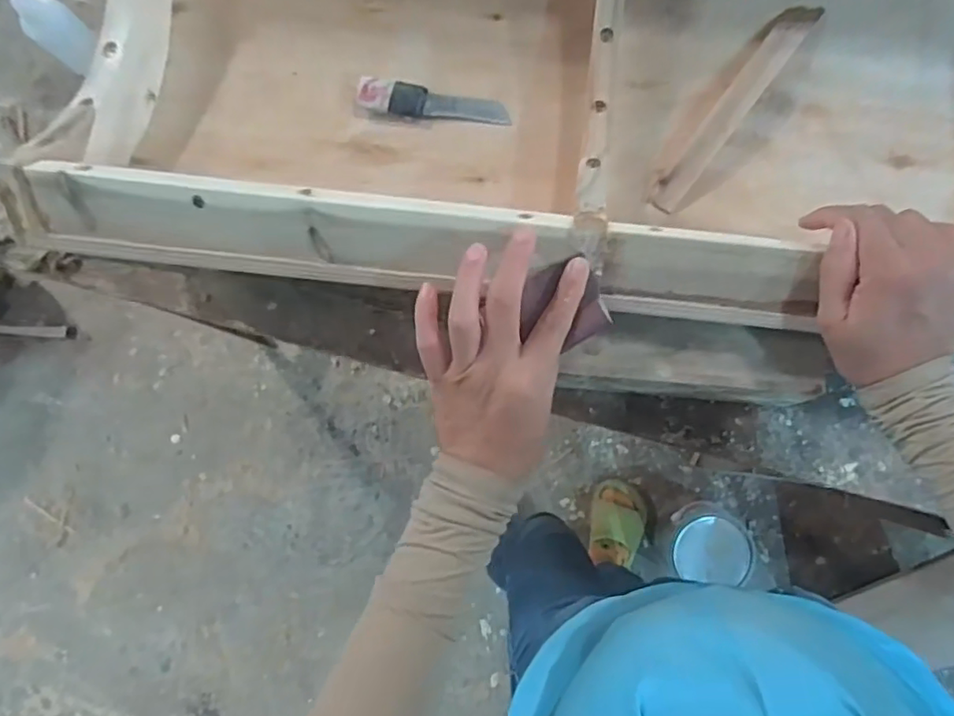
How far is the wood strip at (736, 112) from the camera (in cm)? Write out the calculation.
Opposite edges: (806, 7), (655, 208)
True size: about 19.3 cm
Size in the image = sqrt((806 - 655)^2 + (208 - 7)^2) = 251 px
Focal length: about 600 px
Depth = focal length * true size / size in the image = 600 * 19.3 / 251 = 46.1 cm
